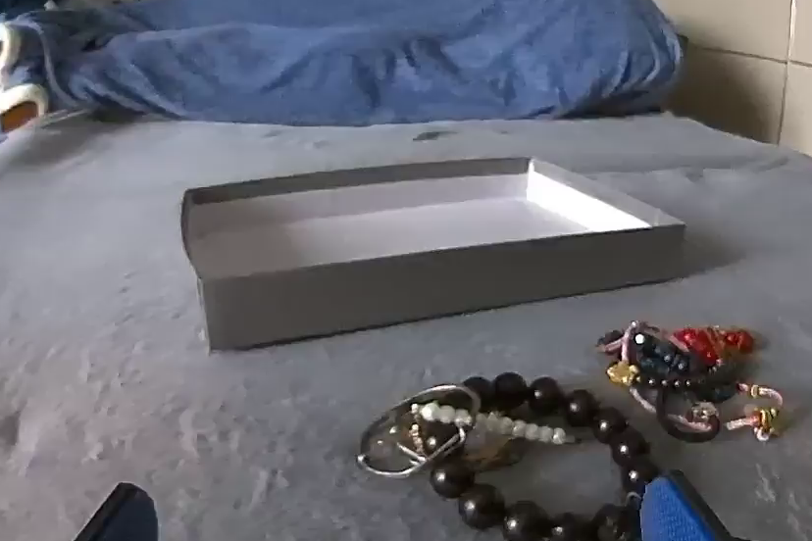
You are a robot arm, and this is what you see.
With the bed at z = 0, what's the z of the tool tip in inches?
1.8
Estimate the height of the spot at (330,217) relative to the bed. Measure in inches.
0.0
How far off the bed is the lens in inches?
5.4
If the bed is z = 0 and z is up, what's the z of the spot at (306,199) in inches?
0.6
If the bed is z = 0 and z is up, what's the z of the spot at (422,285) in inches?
0.7
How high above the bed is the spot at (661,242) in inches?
1.0
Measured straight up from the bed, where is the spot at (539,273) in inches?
0.6
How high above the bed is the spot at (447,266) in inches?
1.1
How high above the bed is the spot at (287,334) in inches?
0.0
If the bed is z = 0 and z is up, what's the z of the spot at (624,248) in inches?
1.0
